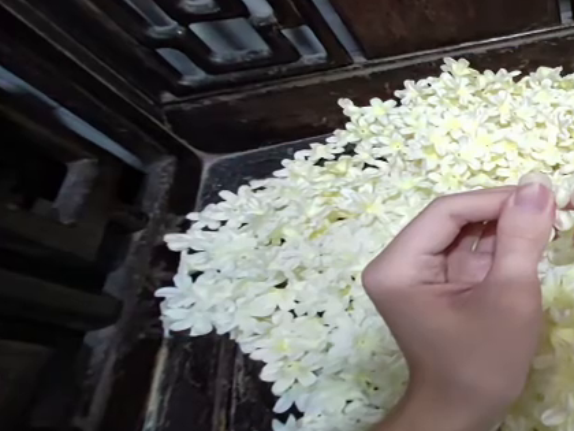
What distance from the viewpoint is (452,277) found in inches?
7.64

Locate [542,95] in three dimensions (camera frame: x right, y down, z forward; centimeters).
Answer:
(17.6, -13.5, 33.0)

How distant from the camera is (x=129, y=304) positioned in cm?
40.6

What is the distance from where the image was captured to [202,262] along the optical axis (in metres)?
0.415

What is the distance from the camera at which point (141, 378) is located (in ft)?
1.256

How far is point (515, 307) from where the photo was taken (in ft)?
0.473

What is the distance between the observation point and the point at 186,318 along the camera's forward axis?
38.5 centimetres

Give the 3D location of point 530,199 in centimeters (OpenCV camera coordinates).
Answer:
(7.8, -0.9, 15.5)

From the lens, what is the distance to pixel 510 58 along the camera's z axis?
38.7cm

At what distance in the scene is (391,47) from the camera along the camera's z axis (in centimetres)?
40.8

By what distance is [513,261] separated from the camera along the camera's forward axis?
15.0 cm
